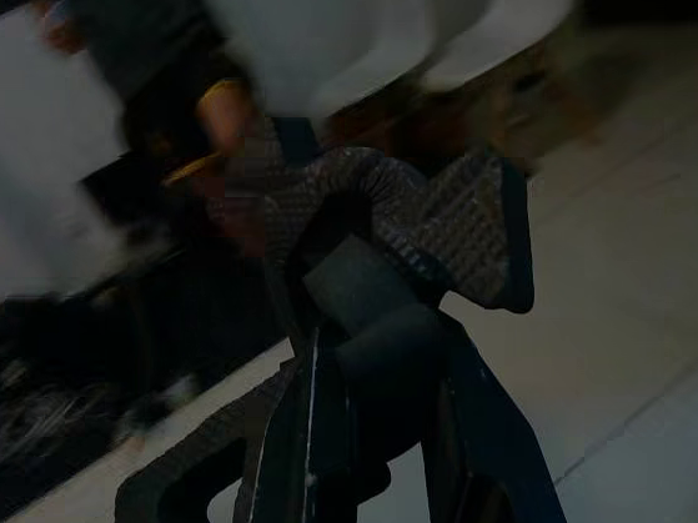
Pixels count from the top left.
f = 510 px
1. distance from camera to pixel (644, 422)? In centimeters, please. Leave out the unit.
84.0
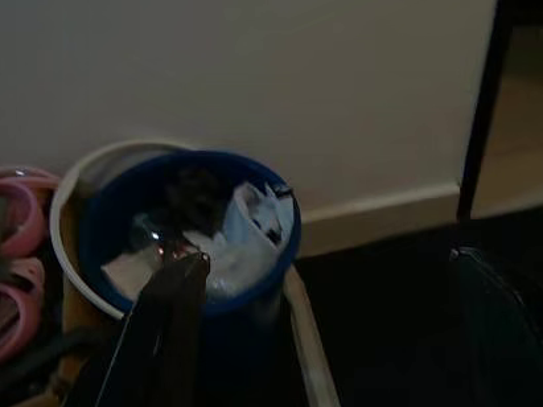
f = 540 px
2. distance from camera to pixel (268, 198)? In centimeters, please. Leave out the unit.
73.8
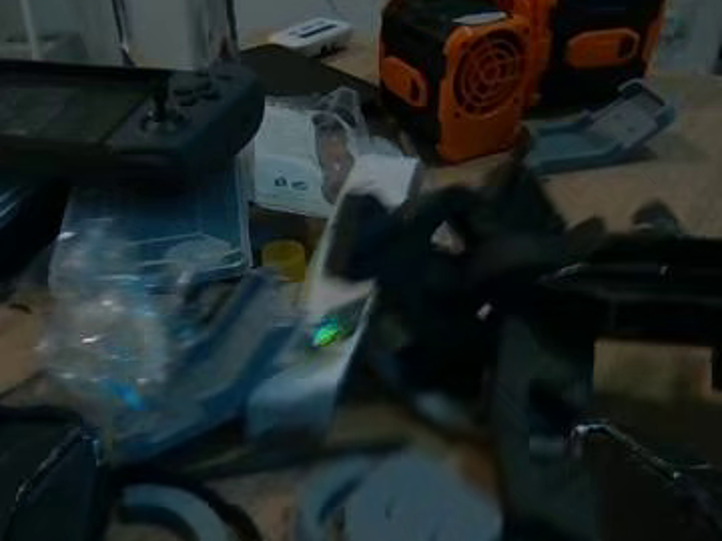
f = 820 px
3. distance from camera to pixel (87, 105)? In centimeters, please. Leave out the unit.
38.8
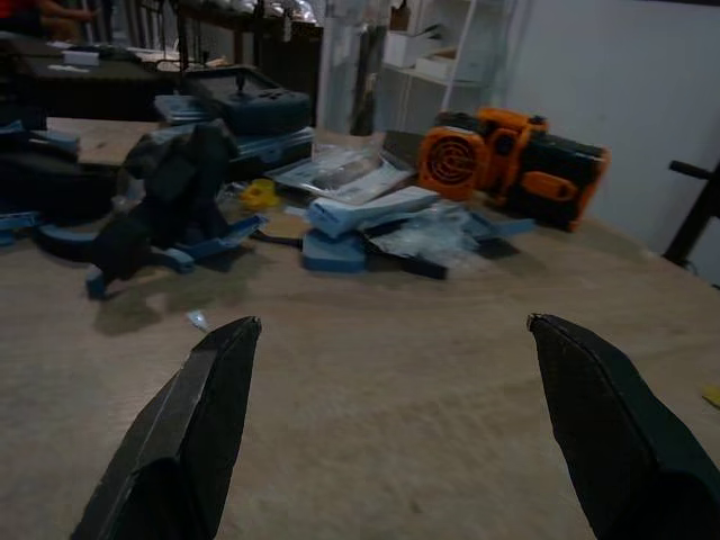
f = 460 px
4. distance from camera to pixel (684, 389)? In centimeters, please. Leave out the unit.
26.6
